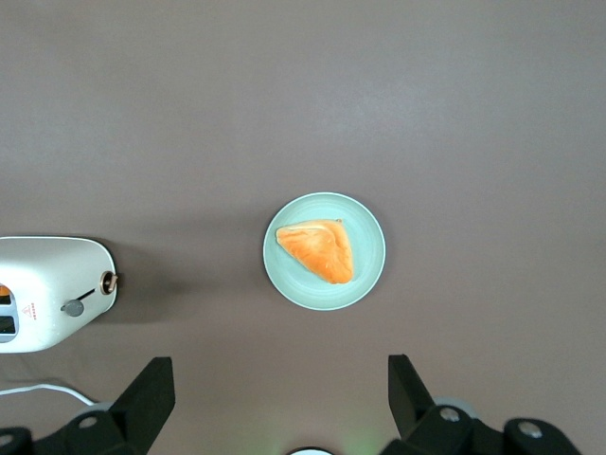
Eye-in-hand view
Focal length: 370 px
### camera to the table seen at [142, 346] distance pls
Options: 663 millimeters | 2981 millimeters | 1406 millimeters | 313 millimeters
663 millimeters

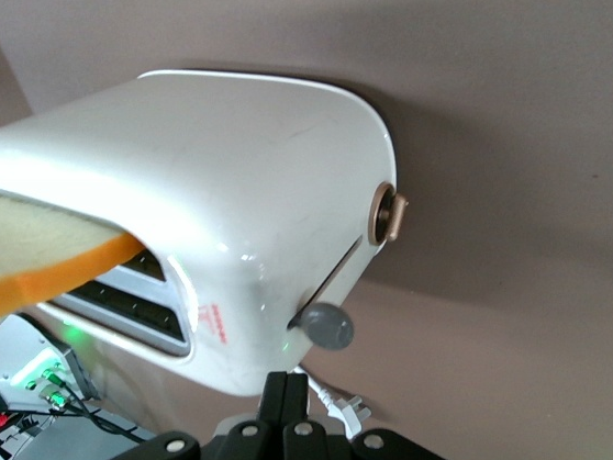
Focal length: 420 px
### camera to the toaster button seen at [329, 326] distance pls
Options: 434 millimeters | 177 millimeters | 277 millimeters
177 millimeters

